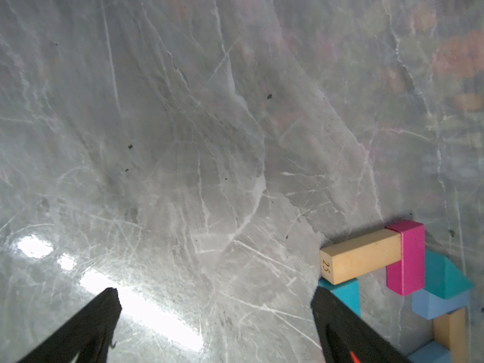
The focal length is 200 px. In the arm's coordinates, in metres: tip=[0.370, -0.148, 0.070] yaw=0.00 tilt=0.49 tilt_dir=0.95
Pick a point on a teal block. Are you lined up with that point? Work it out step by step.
Teal block: at (447, 282)
Going straight down, the gripper lands at: (199, 249)
Error right in the picture ≈ 0.218 m
Error up in the picture ≈ -0.041 m
Picture right, in the arm's axes = (cos(yaw), sin(yaw)) = (cos(0.00), sin(0.00)) = (1.000, 0.000)
Picture up, in the arm's axes = (-sin(yaw), cos(yaw)) = (0.000, 1.000)
Move = error right × picture right + error up × picture up = 0.218 × (1.000, 0.000) + (-0.041) × (0.000, 1.000) = (0.218, -0.041) m
New position = tip + move = (0.370, -0.148) + (0.218, -0.041) = (0.588, -0.189) m
Length of the move = √(0.218² + (-0.041)²) = 0.222 m
Lined up (within 0.02 m)? 0.222 ≥ 0.02, so no
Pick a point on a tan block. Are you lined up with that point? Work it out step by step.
Tan block: at (351, 259)
Going straight down, the gripper lands at: (199, 249)
Error right in the picture ≈ 0.125 m
Error up in the picture ≈ -0.016 m
Picture right, in the arm's axes = (cos(yaw), sin(yaw)) = (cos(0.00), sin(0.00)) = (1.000, 0.000)
Picture up, in the arm's axes = (-sin(yaw), cos(yaw)) = (0.000, 1.000)
Move = error right × picture right + error up × picture up = 0.125 × (1.000, 0.000) + (-0.016) × (0.000, 1.000) = (0.125, -0.016) m
New position = tip + move = (0.370, -0.148) + (0.125, -0.016) = (0.495, -0.164) m
Length of the move = √(0.125² + (-0.016)²) = 0.126 m
Lined up (within 0.02 m)? 0.126 ≥ 0.02, so no
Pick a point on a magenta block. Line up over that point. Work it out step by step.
Magenta block: at (405, 273)
Going straight down, the gripper lands at: (199, 249)
Error right in the picture ≈ 0.189 m
Error up in the picture ≈ -0.036 m
Picture right, in the arm's axes = (cos(yaw), sin(yaw)) = (cos(0.00), sin(0.00)) = (1.000, 0.000)
Picture up, in the arm's axes = (-sin(yaw), cos(yaw)) = (0.000, 1.000)
Move = error right × picture right + error up × picture up = 0.189 × (1.000, 0.000) + (-0.036) × (0.000, 1.000) = (0.189, -0.036) m
New position = tip + move = (0.370, -0.148) + (0.189, -0.036) = (0.559, -0.184) m
Length of the move = √(0.189² + (-0.036)²) = 0.192 m
Already lined up (within 0.02 m)? 0.192 ≥ 0.02, so no
